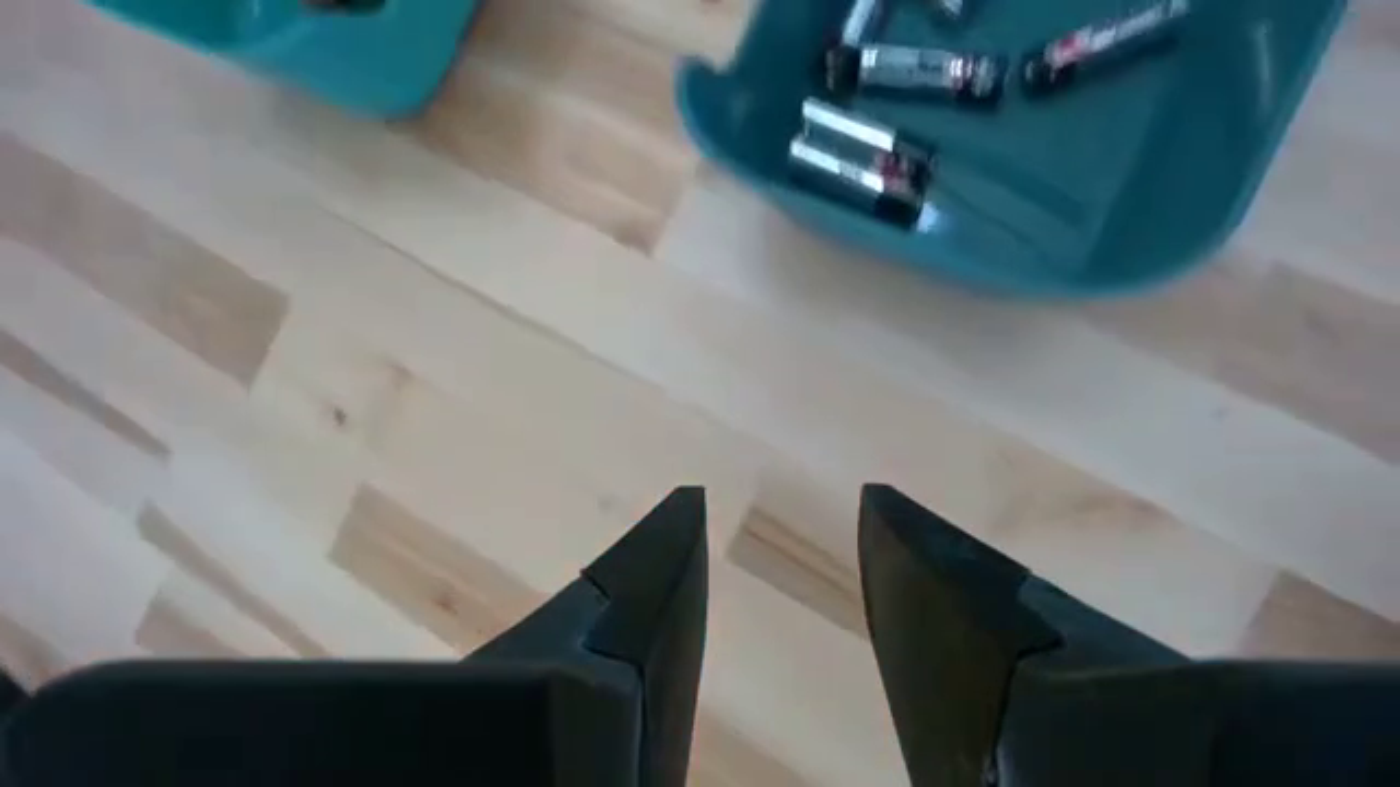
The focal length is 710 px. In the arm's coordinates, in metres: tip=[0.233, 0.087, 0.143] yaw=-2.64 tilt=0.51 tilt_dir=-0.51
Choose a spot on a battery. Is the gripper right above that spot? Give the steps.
Battery: at (902, 68)
Where the gripper would land: (863, 484)
Offset right in the picture ≈ 0.018 m
Offset up in the picture ≈ 0.144 m
Picture right, in the arm's axes = (cos(yaw), sin(yaw)) = (cos(-2.64), sin(-2.64)) = (-0.877, -0.481)
Picture up, in the arm's axes = (-sin(yaw), cos(yaw)) = (0.481, -0.877)
Move = offset right × picture right + offset up × picture up = 0.018 × (-0.877, -0.481) + 0.144 × (0.481, -0.877) = (0.053, -0.135) m
Target = tip + move = (0.233, 0.087) + (0.053, -0.135) = (0.286, -0.048) m
Distance to move = √(0.053² + (-0.135)²) = 0.145 m
Lined up (within 0.02 m)? 0.145 ≥ 0.02, so no
